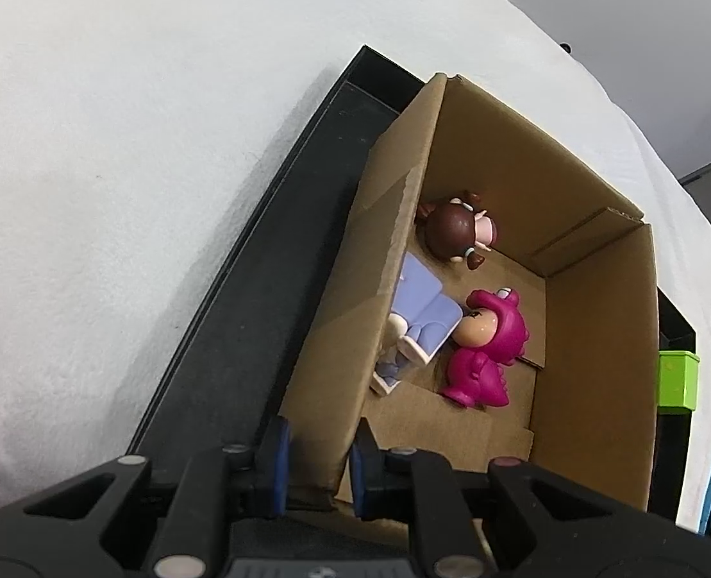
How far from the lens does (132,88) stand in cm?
22.1

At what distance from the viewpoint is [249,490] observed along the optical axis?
9.2cm

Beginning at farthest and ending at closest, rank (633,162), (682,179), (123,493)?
1. (682,179)
2. (633,162)
3. (123,493)

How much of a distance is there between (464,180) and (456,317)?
2.82 inches

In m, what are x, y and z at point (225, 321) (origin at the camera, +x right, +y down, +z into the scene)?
(-0.058, 0.014, 0.208)

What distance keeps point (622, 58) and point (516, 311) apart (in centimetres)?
135.2

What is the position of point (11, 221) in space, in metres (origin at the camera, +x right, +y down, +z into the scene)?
(-0.153, -0.033, 0.174)

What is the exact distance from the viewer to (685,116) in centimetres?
116.6

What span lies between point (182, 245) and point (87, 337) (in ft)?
0.198

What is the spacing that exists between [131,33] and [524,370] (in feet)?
0.985

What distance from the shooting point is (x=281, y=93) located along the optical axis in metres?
0.264

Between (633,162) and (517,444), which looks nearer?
(517,444)

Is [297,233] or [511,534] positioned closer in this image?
[511,534]

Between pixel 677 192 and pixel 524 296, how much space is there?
413 millimetres

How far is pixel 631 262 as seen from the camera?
0.752ft

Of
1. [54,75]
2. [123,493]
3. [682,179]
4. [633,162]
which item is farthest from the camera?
[682,179]

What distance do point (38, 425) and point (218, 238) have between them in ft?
0.387

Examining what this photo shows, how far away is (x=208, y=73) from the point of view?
246 mm

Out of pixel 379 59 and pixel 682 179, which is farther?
pixel 682 179

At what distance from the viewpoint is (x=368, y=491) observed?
0.310ft

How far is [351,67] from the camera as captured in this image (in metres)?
0.267

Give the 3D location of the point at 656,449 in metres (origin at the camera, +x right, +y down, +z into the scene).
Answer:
(0.268, 0.135, 0.345)

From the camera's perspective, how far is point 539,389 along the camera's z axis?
0.839 ft
